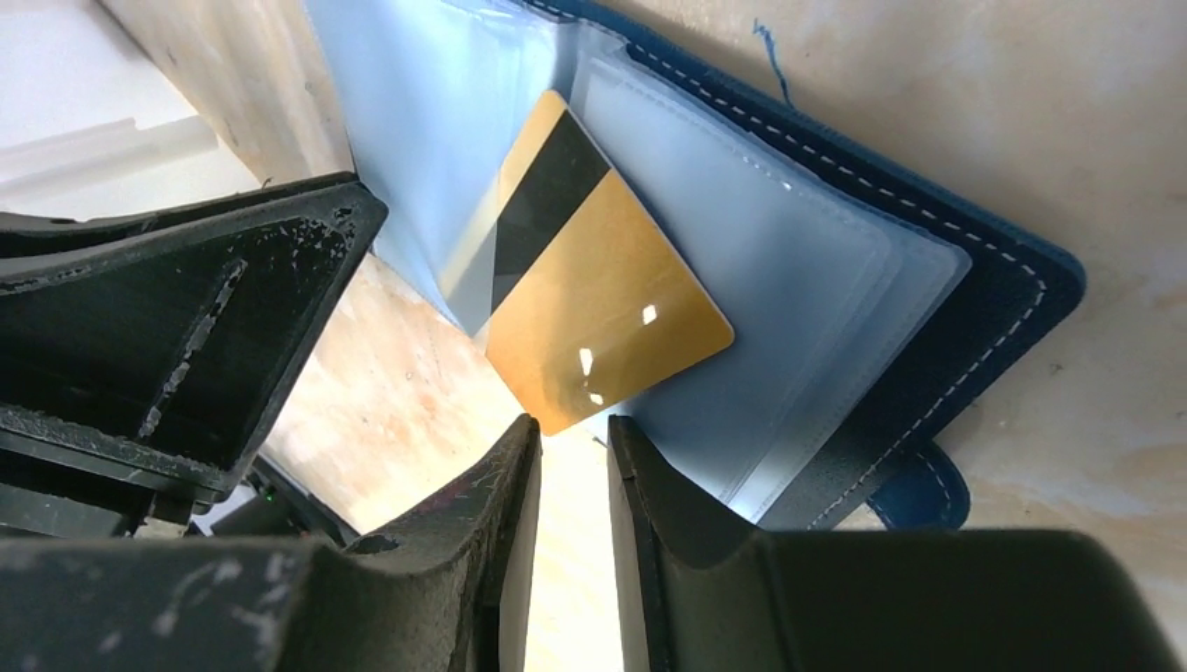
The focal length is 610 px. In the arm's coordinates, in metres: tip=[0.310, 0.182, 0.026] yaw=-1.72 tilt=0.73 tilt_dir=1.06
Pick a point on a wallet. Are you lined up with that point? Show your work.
Wallet: pixel (888, 293)
Spot straight below the gripper: (584, 417)
Error right in the picture ≈ 0.056 m
Error up in the picture ≈ 0.057 m
Picture right, in the arm's axes = (cos(yaw), sin(yaw)) = (cos(-1.72), sin(-1.72)) = (-0.149, -0.989)
Picture up, in the arm's axes = (-sin(yaw), cos(yaw)) = (0.989, -0.149)
Move = error right × picture right + error up × picture up = 0.056 × (-0.149, -0.989) + 0.057 × (0.989, -0.149) = (0.048, -0.064) m
New position = tip + move = (0.310, 0.182) + (0.048, -0.064) = (0.358, 0.118) m
Distance to move = √(0.048² + (-0.064)²) = 0.080 m
Lined up (within 0.02 m)? 0.080 ≥ 0.02, so no
